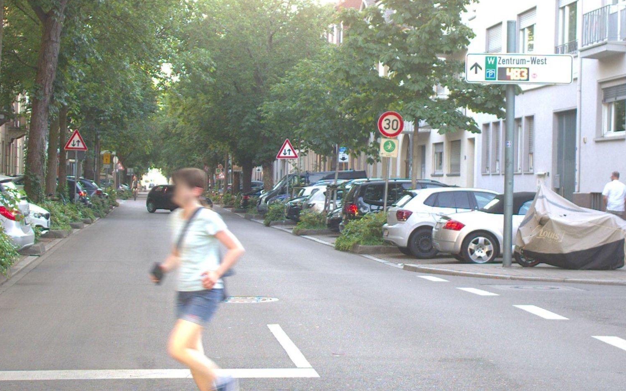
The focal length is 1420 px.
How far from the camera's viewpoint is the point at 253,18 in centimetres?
6349

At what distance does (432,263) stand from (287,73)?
39.6 m

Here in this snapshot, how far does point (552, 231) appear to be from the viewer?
23.6 metres

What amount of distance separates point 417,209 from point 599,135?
397 inches

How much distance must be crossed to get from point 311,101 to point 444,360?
41716 mm

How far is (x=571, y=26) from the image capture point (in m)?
40.2

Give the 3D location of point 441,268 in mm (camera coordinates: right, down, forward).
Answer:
(2164, 1226, 24011)

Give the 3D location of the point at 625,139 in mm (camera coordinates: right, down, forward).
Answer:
(7623, -1357, 34734)

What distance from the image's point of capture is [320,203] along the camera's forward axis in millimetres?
46446

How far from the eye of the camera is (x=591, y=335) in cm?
1366

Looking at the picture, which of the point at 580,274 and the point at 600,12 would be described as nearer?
the point at 580,274

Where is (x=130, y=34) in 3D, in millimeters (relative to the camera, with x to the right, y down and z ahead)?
(-5494, -4819, 42821)

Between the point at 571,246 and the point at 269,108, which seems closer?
the point at 571,246

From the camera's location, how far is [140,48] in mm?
44821

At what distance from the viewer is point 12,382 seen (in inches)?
405

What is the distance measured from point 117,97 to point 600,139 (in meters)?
22.4

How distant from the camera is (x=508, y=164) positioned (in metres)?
47.2

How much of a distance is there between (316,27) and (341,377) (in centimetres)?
5476

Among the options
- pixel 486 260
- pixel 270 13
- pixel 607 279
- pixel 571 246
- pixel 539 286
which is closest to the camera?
pixel 539 286

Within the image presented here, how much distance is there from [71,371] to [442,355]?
10.3ft

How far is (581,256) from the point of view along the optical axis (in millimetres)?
23646

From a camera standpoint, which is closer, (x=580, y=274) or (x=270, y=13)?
(x=580, y=274)

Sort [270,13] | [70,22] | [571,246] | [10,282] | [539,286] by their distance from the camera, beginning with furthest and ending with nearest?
[270,13], [70,22], [571,246], [539,286], [10,282]
